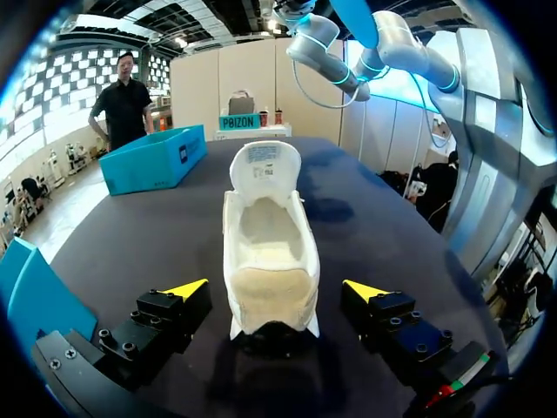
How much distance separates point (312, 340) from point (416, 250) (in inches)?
9.90

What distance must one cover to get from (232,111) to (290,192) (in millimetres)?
1820

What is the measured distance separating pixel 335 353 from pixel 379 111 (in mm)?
2615

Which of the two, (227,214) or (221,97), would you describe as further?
(221,97)

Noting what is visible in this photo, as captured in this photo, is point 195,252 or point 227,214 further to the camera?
point 195,252

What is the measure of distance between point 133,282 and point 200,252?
128 mm

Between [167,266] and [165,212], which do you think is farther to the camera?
[165,212]

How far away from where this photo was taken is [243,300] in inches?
4.52

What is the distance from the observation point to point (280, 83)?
1815mm

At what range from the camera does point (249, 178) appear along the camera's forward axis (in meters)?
0.194

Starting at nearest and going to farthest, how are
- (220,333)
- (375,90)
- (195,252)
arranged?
(220,333), (195,252), (375,90)

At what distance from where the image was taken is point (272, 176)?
202 mm

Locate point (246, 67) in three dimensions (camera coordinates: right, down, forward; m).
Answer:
(-0.378, -1.805, 1.733)

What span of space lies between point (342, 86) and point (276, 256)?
0.635 metres

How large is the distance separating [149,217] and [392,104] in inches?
108.28

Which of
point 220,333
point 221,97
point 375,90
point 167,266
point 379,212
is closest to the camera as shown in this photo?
point 220,333

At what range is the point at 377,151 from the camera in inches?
86.91

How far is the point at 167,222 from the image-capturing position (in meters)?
0.335

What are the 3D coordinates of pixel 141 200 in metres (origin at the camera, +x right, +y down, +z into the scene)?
(-0.379, -0.035, 0.411)

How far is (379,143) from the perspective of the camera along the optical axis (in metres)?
2.135

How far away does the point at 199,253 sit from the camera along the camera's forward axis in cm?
26.9

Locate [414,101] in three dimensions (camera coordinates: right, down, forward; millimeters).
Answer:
(1340, -1089, 1162)

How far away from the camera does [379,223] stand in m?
0.335
